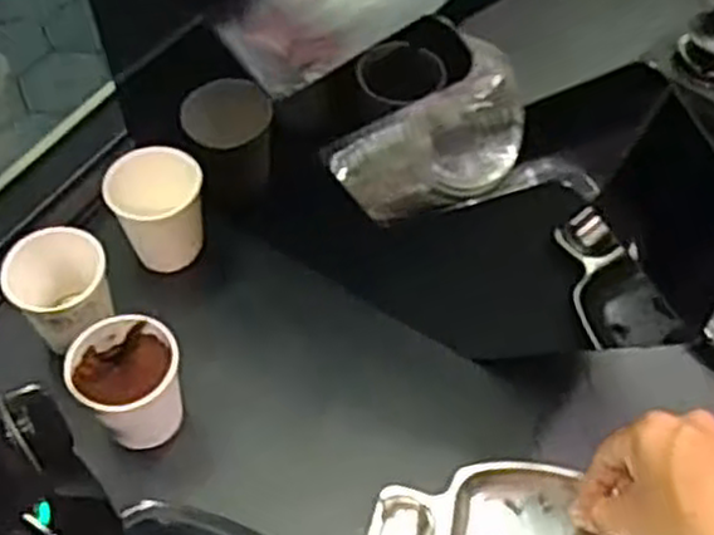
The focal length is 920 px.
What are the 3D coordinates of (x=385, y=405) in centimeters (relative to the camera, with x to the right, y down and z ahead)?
(2.0, 9.6, 64.1)

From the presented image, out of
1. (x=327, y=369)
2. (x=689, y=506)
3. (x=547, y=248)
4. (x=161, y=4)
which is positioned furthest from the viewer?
(x=161, y=4)

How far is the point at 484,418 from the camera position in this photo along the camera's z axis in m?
0.630

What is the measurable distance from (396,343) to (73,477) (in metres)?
0.235

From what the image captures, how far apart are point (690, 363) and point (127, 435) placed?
15.73 inches

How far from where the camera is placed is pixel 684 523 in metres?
0.461

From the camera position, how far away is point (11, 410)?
0.517m

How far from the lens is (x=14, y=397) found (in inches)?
20.45

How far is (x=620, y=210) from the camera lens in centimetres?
57.3

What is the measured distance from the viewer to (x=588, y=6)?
3.017 feet

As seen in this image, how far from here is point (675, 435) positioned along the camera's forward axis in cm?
49.0

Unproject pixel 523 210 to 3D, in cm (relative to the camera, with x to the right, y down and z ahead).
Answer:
(13.2, -4.5, 73.6)

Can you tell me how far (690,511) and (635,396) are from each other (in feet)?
0.652

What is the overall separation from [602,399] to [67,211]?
43.6 centimetres

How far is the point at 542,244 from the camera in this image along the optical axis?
737mm

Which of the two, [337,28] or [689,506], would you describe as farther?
[337,28]

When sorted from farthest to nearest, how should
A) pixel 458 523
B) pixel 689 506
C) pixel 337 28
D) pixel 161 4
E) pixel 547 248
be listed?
pixel 161 4
pixel 547 248
pixel 458 523
pixel 337 28
pixel 689 506

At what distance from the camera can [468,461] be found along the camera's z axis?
60.8cm

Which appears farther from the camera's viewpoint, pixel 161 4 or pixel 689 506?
pixel 161 4

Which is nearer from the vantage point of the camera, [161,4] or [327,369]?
[327,369]

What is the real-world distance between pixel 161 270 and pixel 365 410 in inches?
7.61

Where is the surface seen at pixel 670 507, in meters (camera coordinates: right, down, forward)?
(0.159, 0.122, 0.473)

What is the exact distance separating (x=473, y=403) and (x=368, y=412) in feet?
0.236
